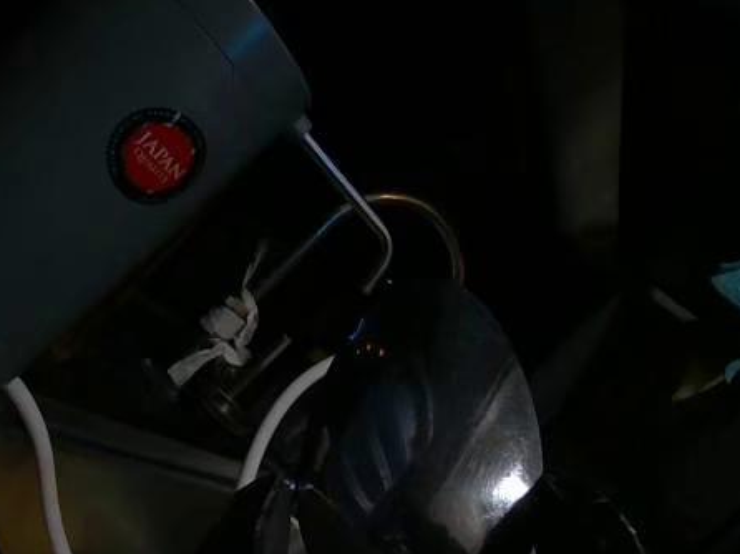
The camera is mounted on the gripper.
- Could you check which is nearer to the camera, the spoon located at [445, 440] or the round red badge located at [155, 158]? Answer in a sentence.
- Depth-wise, of the spoon located at [445, 440] and the round red badge located at [155, 158], the nearer is the spoon.
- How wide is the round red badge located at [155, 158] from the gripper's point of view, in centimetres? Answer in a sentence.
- A grasp on the round red badge located at [155, 158] requires a jaw opening of about 4.4 cm.
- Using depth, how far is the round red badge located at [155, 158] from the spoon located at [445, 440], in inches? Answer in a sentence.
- The Euclidean distance from the round red badge located at [155, 158] to the spoon located at [445, 440] measures 10.1 in.
